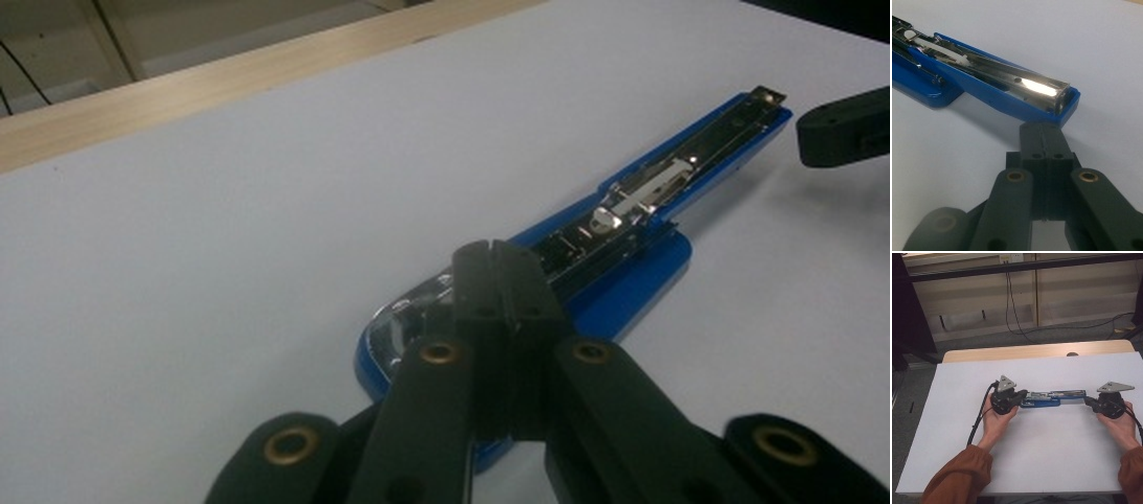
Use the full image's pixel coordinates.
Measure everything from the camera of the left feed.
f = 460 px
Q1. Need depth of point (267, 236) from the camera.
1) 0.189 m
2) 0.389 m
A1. 1) 0.189 m

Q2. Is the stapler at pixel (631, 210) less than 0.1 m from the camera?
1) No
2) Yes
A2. 1) No

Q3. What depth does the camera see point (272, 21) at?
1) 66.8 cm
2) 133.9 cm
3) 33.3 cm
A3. 2) 133.9 cm

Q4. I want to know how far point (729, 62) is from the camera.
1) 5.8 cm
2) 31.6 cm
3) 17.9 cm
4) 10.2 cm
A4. 2) 31.6 cm

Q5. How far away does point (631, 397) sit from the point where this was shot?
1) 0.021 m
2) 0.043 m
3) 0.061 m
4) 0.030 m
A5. 3) 0.061 m

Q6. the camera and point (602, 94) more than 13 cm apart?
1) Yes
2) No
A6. 1) Yes

